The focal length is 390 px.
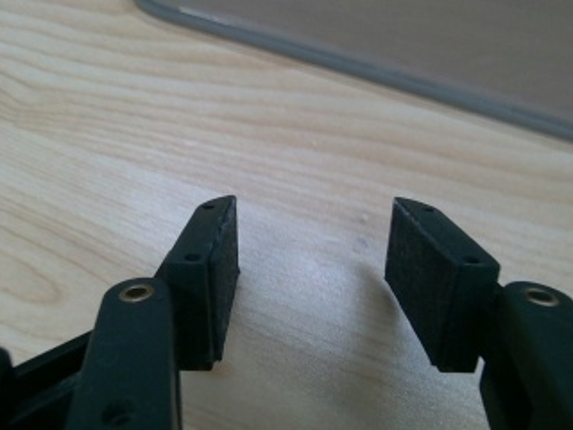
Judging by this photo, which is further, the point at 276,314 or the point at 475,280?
the point at 276,314

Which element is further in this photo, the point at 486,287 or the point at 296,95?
the point at 296,95

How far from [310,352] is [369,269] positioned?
29 millimetres

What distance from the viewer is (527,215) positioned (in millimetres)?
125

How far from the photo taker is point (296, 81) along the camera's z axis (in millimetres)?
154

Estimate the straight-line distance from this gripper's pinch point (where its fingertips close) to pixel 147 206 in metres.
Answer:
0.05

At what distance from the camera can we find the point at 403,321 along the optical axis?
10.6cm

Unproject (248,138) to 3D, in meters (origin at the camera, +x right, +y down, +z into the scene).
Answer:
(-0.014, -0.027, 0.137)

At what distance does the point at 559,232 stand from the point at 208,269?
114 mm

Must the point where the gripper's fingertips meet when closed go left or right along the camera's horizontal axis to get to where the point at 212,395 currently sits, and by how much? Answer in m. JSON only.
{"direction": "left", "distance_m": 0.026}

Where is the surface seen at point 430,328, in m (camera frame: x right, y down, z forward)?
(0.029, 0.023, 0.077)

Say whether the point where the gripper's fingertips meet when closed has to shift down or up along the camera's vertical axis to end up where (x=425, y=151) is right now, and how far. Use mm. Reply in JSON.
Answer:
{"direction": "up", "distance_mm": 29}

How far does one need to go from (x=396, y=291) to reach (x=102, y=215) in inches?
3.51

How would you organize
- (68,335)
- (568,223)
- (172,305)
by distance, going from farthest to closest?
(568,223), (68,335), (172,305)

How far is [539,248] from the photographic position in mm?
120

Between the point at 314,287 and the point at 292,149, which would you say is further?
the point at 292,149

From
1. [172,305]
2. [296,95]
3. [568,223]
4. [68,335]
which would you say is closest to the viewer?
[172,305]

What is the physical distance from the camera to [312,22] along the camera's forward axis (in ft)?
0.56

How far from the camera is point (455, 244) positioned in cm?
7.4

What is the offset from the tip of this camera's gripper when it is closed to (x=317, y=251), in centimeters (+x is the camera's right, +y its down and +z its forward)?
(0.2, 0.4, 0.3)

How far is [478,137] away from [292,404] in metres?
0.11

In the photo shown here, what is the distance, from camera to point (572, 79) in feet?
0.52

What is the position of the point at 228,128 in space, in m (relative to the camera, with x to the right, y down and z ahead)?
(-0.021, -0.031, 0.139)

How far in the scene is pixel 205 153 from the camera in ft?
0.43

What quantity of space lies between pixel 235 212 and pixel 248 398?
4.5 centimetres

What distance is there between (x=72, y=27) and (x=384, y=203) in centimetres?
15.1

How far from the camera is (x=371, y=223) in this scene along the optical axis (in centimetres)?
12.1
